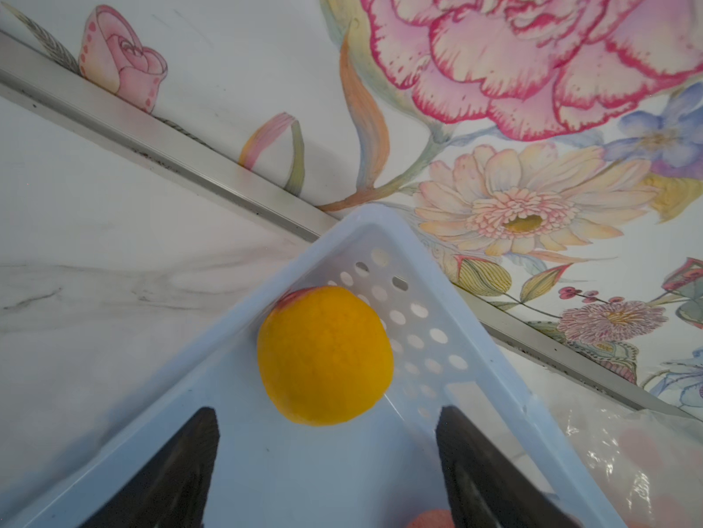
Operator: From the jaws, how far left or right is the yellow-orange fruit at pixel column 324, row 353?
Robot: Left 2 mm
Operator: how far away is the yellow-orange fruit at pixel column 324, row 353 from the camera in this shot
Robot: Approximately 118 mm
